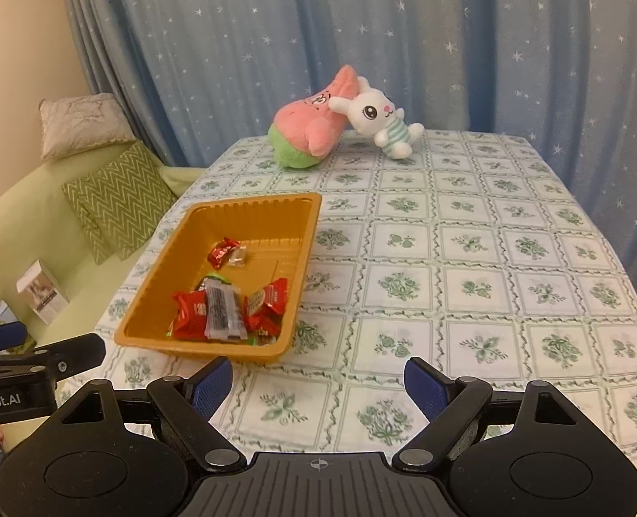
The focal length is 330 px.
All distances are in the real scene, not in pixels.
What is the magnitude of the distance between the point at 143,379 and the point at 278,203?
12.08 inches

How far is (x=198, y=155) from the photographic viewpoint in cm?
138.2

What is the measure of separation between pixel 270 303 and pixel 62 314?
1082 millimetres

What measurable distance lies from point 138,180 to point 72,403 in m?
1.356

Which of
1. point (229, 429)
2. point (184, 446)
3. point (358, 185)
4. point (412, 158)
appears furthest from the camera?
point (412, 158)

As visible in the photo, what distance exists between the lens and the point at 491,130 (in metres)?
0.782

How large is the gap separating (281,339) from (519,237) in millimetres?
381

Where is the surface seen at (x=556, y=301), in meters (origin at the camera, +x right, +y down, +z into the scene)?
(0.301, 0.049, 0.339)

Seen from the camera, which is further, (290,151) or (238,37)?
(238,37)

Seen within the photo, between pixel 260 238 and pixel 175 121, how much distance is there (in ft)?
3.637

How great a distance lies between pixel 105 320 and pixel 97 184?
912 mm

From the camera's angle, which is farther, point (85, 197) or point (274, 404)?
point (85, 197)

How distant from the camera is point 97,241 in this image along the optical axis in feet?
3.695

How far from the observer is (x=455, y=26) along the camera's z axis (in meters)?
0.577

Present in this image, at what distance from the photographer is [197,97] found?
1.158 m

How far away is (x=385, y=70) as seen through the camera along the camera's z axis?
80.6 cm

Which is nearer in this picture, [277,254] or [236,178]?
[277,254]

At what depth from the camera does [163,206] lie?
4.165 ft

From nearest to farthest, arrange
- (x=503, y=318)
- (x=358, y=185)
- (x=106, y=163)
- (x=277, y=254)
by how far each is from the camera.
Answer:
(x=503, y=318), (x=277, y=254), (x=358, y=185), (x=106, y=163)

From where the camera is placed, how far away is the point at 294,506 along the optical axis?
0.138ft

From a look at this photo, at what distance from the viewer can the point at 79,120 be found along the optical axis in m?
1.051

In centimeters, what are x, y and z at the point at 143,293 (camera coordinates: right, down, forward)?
(-21.8, 4.0, 37.0)

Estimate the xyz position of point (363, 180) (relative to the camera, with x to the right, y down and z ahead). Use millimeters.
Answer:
(84, -145, 602)
